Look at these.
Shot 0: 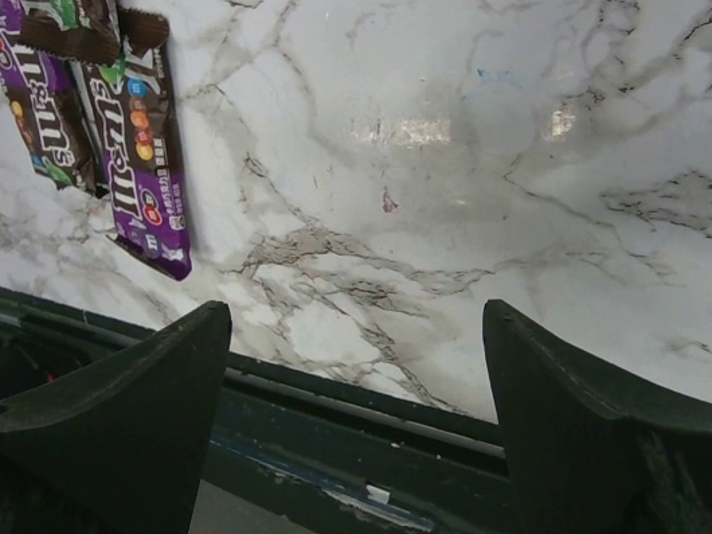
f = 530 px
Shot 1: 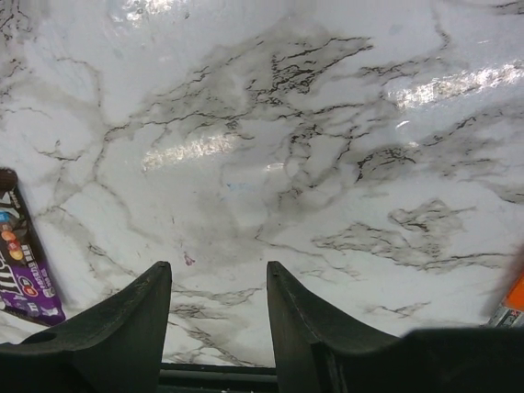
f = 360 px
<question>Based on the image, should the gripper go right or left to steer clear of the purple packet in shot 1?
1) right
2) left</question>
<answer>1) right</answer>
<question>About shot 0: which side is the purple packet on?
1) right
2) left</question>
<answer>2) left</answer>
